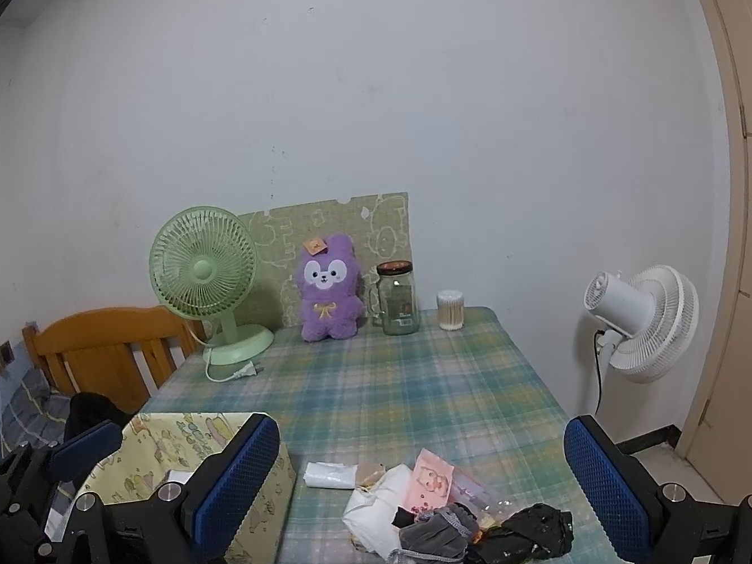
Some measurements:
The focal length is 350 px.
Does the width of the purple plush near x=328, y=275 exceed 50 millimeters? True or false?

true

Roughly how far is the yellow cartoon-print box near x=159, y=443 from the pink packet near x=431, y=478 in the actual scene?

33.1 centimeters or so.

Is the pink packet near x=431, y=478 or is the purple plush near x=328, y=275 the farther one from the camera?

The purple plush is deeper.

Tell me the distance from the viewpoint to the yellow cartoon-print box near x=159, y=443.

Roughly 31.6 centimeters.

